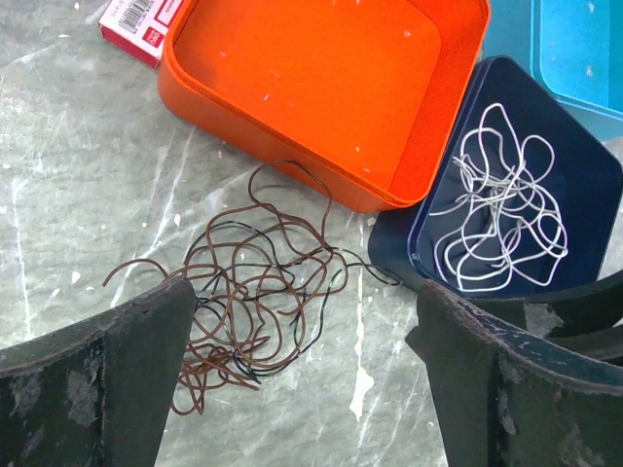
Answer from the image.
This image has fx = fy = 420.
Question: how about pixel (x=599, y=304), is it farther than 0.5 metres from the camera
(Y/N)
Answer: N

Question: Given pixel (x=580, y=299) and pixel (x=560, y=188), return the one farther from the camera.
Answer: pixel (x=560, y=188)

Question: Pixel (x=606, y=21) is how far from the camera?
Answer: roughly 0.455 metres

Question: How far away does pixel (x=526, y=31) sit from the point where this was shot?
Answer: roughly 0.340 metres

